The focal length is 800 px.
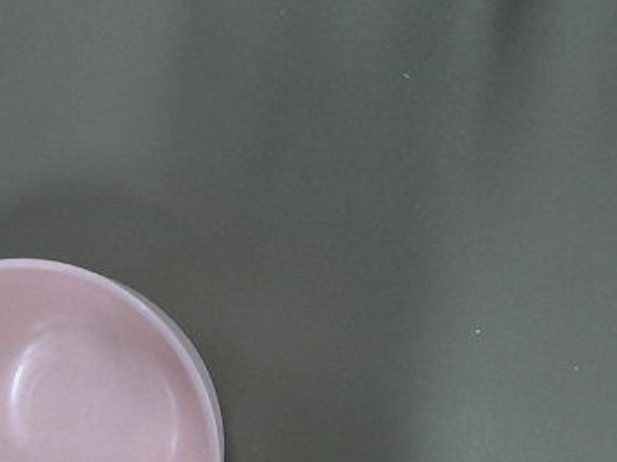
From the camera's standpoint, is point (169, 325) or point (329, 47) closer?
point (169, 325)

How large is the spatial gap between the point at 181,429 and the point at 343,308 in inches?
3.08

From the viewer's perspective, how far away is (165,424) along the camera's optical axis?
31.8cm

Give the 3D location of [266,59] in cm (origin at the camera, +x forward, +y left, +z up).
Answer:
(31.7, 1.6, 6.7)

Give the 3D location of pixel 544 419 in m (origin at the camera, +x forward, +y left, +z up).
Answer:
(0.301, -0.090, -0.072)

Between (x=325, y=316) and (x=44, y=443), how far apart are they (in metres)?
0.121

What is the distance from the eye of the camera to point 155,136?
32.6 centimetres

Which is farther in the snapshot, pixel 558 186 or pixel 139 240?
pixel 139 240

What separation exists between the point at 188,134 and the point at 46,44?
6.9 cm

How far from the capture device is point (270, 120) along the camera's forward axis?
318 millimetres

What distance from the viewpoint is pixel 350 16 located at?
1.023 ft

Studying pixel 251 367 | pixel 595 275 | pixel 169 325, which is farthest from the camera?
pixel 251 367

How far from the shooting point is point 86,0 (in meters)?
0.329

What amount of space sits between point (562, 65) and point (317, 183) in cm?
10.3

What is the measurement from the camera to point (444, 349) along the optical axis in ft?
1.009

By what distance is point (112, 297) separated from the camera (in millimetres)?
286

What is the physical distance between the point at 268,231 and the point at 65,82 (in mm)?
102

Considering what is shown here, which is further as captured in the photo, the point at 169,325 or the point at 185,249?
the point at 185,249

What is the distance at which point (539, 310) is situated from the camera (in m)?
0.301

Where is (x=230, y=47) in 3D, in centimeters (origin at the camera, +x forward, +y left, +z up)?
(32.0, 3.0, 7.2)

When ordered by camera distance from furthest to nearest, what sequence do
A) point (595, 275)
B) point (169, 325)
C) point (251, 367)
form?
point (251, 367)
point (595, 275)
point (169, 325)

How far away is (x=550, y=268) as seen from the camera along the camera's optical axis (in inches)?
11.83

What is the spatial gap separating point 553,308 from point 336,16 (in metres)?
0.140
